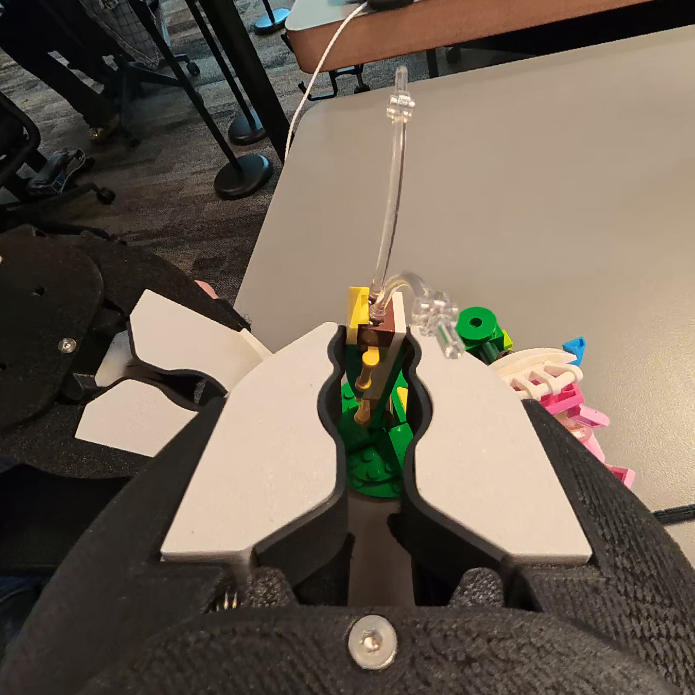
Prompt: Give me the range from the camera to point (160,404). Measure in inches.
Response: 6.4

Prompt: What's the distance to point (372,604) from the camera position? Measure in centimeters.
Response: 15.6

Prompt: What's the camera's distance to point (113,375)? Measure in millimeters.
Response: 175

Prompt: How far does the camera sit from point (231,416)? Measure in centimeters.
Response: 8.8

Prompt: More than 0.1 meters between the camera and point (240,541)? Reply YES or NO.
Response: NO

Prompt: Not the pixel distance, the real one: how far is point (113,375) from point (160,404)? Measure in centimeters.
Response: 2.8

